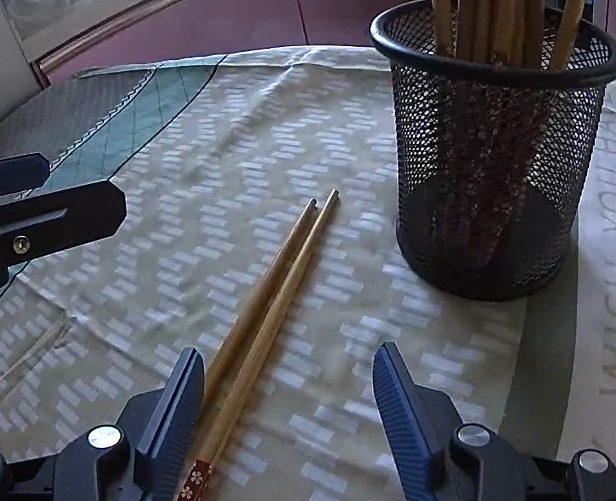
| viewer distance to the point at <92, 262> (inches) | 8.6 |
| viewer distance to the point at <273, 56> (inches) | 13.2 |
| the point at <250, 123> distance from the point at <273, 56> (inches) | 3.7 |
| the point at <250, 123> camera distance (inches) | 11.1 |
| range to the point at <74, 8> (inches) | 21.3 |
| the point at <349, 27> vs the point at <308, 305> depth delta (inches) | 43.6 |
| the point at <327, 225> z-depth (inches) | 8.1 |
